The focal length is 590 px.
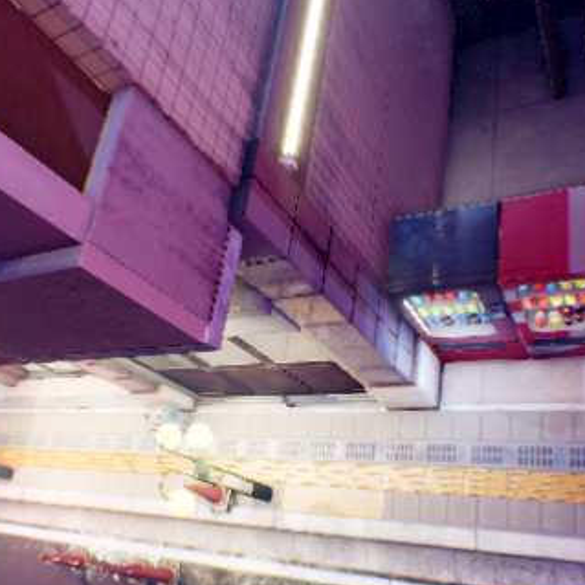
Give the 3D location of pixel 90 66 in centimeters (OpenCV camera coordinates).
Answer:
(-113, -123, 352)

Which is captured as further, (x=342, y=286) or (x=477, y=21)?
(x=477, y=21)

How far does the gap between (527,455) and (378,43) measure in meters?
5.04

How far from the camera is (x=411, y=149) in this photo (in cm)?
788

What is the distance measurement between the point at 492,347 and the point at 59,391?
8282 millimetres

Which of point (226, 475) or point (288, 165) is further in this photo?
point (226, 475)

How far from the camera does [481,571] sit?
639cm

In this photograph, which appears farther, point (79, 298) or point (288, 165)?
point (288, 165)

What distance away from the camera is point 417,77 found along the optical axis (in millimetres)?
8338

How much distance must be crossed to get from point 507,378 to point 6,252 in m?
5.84

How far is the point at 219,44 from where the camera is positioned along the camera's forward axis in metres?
4.34

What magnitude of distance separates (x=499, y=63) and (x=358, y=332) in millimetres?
6044

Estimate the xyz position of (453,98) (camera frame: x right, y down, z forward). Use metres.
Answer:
(2.55, -2.97, 9.70)

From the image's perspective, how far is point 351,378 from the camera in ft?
24.7

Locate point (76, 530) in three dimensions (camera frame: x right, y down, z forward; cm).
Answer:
(-375, 417, 976)

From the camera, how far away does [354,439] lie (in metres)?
7.76

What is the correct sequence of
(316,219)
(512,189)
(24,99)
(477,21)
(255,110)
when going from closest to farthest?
1. (24,99)
2. (255,110)
3. (316,219)
4. (512,189)
5. (477,21)

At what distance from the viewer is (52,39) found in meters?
3.39

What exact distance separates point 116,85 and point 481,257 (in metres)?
3.66

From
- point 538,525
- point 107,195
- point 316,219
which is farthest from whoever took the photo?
point 538,525

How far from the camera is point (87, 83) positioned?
3.87 meters

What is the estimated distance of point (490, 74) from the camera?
31.3 ft

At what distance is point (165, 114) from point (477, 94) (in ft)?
23.1
